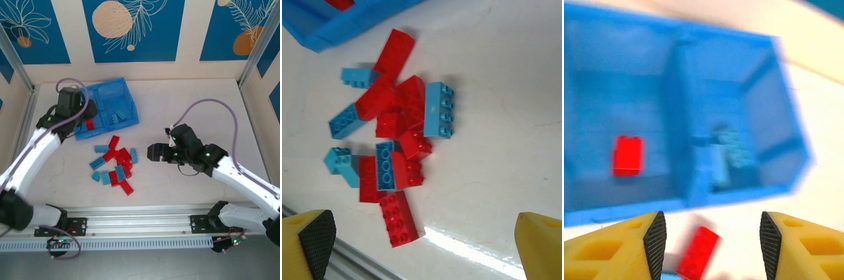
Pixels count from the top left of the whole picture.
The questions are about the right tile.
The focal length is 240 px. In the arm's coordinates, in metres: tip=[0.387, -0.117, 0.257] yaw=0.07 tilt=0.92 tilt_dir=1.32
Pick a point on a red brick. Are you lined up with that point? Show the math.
Red brick: pixel (698, 252)
Going straight down, the gripper lands at: (639, 233)
Error right in the picture ≈ 0.075 m
Error up in the picture ≈ -0.022 m
Picture right, in the arm's axes = (cos(yaw), sin(yaw)) = (cos(0.07), sin(0.07)) = (0.998, 0.070)
Picture up, in the arm's axes = (-sin(yaw), cos(yaw)) = (-0.070, 0.998)
Move = error right × picture right + error up × picture up = 0.075 × (0.998, 0.070) + (-0.022) × (-0.070, 0.998) = (0.076, -0.017) m
Goal = tip + move = (0.387, -0.117) + (0.076, -0.017) = (0.463, -0.134) m
Length of the move = √(0.076² + (-0.017)²) = 0.078 m
Lined up (within 0.02 m)? 0.078 ≥ 0.02, so no
